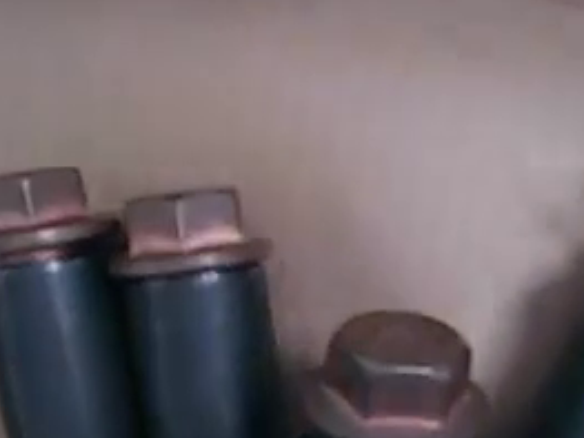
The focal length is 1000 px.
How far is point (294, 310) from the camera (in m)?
0.140
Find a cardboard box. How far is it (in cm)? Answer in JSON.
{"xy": [478, 25], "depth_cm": 13.5}
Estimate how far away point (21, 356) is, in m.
0.126
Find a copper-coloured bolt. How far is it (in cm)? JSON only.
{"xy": [394, 392], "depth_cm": 11.0}
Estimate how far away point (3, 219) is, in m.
0.124
